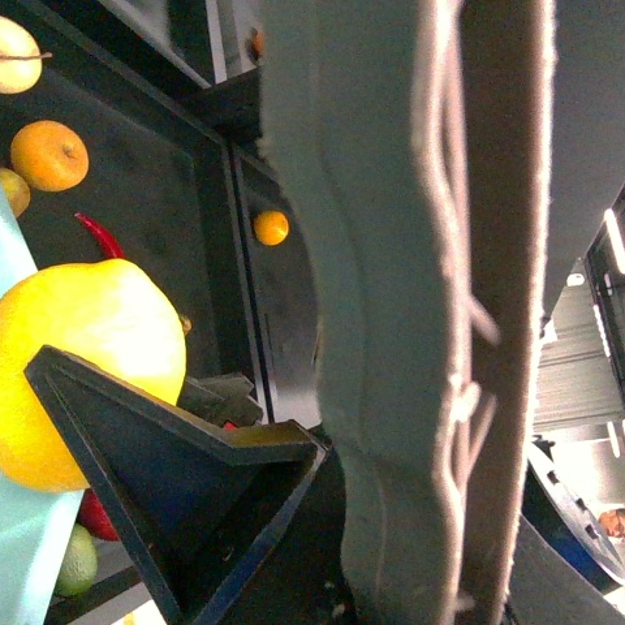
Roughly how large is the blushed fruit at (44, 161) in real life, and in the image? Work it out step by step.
Physical span ~ 8.3 cm
Endpoints: (26, 180), (74, 132)
Span in pixels = sqrt((74 - 26)**2 + (180 - 132)**2) = 68 px
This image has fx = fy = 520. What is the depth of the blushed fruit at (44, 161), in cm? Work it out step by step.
Distance from the camera = focal length * physical span / span in pixels = 520 * 8.3 / 68 = 63.5 cm
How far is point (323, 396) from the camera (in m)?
0.061
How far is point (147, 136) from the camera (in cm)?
85.8
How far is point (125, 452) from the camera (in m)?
0.129
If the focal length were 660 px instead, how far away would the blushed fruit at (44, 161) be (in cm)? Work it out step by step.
Distance from the camera = focal length * physical span / span in pixels = 660 * 8.3 / 68 = 80.6 cm
